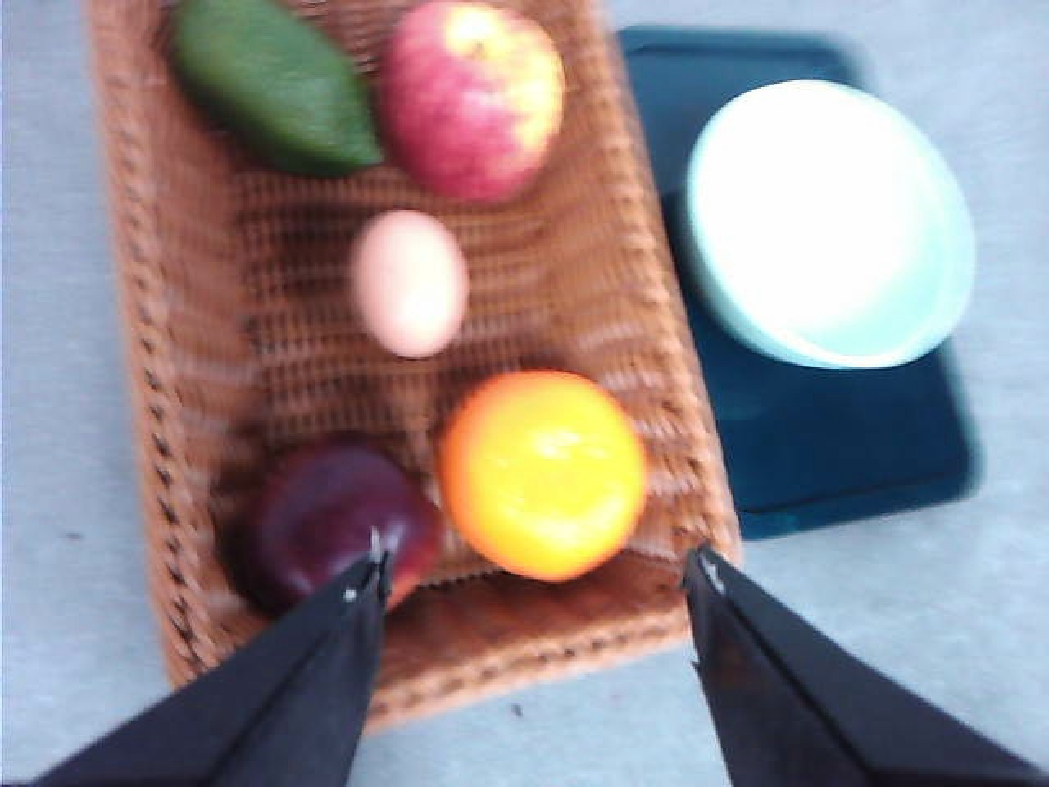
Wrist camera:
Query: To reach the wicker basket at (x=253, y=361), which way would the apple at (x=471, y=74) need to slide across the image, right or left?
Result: Left.
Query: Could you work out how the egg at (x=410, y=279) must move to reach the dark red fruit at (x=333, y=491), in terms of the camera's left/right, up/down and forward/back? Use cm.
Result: 1.7 cm to the left, 7.5 cm down, 4.2 cm back.
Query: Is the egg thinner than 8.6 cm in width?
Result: Yep.
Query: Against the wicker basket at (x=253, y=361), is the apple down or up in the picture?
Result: Up.
